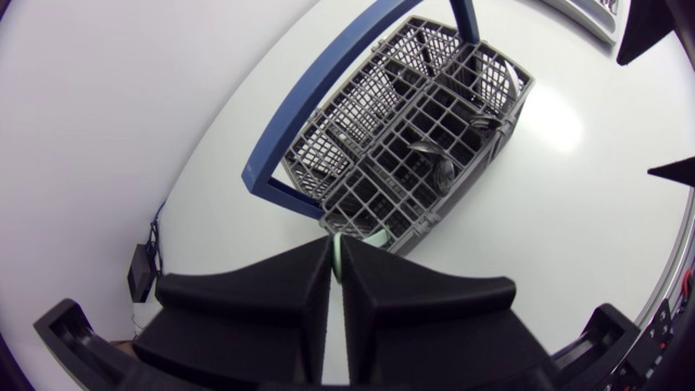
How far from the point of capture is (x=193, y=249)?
0.496 meters

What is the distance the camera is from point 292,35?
49.9 centimetres

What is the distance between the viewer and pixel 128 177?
0.497m

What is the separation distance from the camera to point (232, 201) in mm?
455

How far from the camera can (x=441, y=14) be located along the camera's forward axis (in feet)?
1.082

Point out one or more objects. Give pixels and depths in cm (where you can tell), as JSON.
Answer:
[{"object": "thin pale-green utensil handle", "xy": [338, 259]}, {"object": "steel spoons", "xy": [444, 176], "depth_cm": 16.1}]

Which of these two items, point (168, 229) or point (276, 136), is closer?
point (276, 136)

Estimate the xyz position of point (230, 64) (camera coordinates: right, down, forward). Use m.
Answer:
(-0.255, -0.269, 0.506)

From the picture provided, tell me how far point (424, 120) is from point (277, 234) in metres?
0.291

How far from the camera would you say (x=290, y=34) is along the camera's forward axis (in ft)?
1.655

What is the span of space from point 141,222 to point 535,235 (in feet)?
3.148

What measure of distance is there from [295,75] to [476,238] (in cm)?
41.8

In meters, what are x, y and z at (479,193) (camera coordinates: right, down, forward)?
(0.168, 0.020, 0.256)

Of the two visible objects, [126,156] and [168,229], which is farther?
[168,229]

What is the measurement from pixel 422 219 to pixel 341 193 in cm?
7.2

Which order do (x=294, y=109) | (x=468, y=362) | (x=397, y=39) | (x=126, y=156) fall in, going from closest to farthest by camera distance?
(x=468, y=362), (x=294, y=109), (x=397, y=39), (x=126, y=156)

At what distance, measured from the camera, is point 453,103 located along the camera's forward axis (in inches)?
7.00

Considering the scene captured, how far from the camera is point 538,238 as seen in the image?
20.7 cm
